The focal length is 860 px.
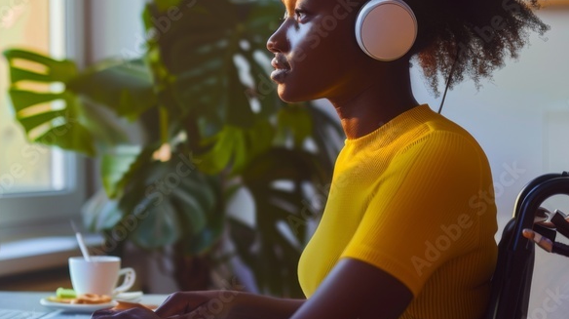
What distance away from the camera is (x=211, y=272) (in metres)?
2.57

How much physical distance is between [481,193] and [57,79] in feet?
4.92

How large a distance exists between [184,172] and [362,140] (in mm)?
1154

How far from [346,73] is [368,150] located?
11 centimetres

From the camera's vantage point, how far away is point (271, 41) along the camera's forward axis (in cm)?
121

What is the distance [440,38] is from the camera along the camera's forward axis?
124 centimetres

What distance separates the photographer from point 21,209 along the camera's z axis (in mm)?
2354

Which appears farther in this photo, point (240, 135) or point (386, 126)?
point (240, 135)

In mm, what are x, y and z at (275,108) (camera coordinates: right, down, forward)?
(-25, -136, 2299)

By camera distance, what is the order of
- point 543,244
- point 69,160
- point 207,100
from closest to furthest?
point 543,244
point 207,100
point 69,160

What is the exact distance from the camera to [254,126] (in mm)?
2204

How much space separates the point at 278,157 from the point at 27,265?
0.73 metres

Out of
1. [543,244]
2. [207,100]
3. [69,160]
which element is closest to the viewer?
[543,244]

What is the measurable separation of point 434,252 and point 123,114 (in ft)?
4.79

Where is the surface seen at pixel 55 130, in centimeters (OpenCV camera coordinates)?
(-61, -8, 223)

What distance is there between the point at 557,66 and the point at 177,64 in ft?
3.50

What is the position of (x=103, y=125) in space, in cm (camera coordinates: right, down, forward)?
(-50, -9, 234)

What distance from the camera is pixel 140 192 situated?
7.42 feet

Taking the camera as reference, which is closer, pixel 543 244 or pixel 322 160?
pixel 543 244

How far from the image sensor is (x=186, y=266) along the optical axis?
2.42 metres

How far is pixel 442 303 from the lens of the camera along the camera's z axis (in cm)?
103

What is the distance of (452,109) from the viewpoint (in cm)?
250

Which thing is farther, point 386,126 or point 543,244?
point 386,126
